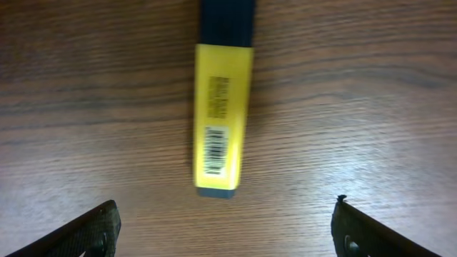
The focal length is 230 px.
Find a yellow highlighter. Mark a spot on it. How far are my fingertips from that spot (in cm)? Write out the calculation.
Where the fingertips would meet: pixel (225, 212), depth ≈ 9.5 cm
Yellow highlighter: pixel (224, 47), depth ≈ 10.3 cm
Ahead = object depth − fingertip depth = 10.3 − 9.5 = 0.8 cm
Right of the fingertips ≈ -0.1 cm
Down from the fingertips ≈ -7.0 cm
Straight-line distance = √(ahead² + right² + down²) = √(0.8² + (-0.1)² + (-7.0)²) = 7.0 cm
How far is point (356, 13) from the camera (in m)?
0.111
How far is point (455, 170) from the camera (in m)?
0.135
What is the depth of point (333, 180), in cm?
14.0
